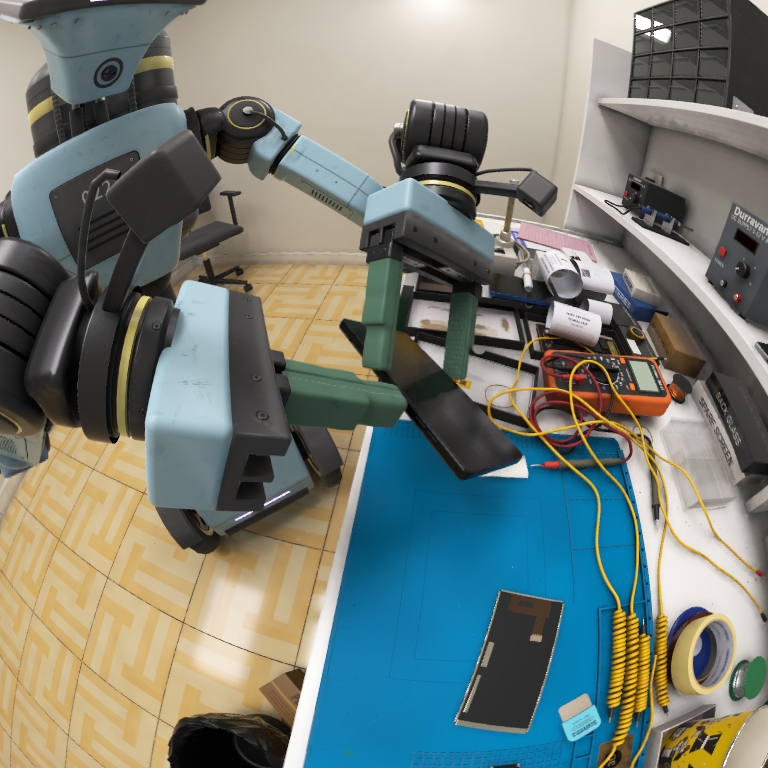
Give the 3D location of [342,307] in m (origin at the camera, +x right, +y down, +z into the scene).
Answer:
(-0.243, -0.447, 1.870)

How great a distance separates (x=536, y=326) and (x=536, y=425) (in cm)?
21.1

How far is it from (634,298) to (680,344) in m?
0.158

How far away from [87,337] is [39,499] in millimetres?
1926

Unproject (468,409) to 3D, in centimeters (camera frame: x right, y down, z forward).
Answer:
(6.2, 1.9, 23.6)

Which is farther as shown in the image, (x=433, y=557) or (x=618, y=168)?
(x=618, y=168)

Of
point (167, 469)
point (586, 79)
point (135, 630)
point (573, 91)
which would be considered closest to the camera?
point (167, 469)

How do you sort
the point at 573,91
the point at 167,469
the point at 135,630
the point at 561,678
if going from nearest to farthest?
1. the point at 167,469
2. the point at 561,678
3. the point at 135,630
4. the point at 573,91

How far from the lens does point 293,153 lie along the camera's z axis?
406 mm

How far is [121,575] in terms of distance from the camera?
0.784 m

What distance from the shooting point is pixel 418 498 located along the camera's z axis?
0.987ft

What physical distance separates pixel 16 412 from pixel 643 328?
2.642ft

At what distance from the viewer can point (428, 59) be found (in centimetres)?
116.6

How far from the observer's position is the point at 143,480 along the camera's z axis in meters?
1.071

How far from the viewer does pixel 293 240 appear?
2.181 meters

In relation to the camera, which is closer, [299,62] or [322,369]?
[322,369]

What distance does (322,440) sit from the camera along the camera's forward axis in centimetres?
86.9

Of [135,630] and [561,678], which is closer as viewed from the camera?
[561,678]

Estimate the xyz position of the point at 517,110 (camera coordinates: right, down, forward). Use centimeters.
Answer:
(75.9, -155.5, 129.4)

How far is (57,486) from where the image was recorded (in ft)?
3.217

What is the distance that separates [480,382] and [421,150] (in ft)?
0.930

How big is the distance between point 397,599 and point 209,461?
221 mm

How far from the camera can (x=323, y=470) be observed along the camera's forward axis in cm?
87.4
